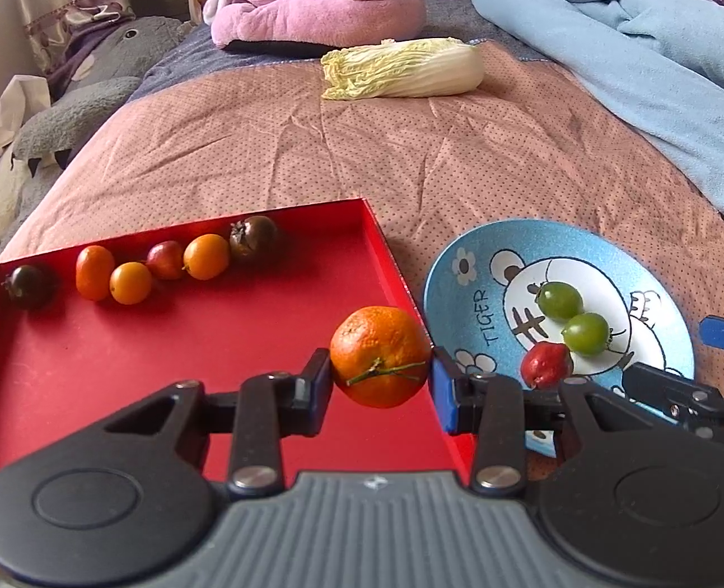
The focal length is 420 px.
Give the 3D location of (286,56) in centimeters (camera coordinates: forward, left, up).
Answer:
(56.3, 12.0, 36.5)

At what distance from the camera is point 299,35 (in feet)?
1.734

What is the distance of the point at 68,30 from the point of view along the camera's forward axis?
959 millimetres

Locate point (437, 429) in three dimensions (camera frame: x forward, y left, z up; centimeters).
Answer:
(22.8, -4.2, -7.8)

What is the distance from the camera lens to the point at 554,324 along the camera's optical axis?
0.282 m

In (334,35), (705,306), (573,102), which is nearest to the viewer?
(705,306)

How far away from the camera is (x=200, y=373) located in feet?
0.818

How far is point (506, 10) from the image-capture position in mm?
665

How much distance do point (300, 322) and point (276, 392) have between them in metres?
0.179

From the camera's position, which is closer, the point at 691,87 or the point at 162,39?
the point at 691,87

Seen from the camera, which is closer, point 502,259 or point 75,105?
point 502,259

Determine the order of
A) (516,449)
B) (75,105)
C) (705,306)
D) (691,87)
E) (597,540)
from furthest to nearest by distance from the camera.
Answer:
(75,105) > (691,87) > (705,306) > (516,449) > (597,540)

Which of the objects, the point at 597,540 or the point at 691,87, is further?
the point at 691,87

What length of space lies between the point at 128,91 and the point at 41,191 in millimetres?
326

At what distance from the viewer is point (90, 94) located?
73.8 centimetres

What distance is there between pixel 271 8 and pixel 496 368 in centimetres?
61.4

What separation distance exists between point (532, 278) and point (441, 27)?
673 mm

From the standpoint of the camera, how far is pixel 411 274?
0.306 meters

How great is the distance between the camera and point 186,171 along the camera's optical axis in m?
0.390

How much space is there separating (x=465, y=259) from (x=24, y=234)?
17.33 inches

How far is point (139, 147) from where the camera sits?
41.3cm

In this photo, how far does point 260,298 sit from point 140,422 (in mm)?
209

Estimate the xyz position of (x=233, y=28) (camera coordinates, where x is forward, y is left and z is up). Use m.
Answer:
(0.549, 0.214, 0.423)
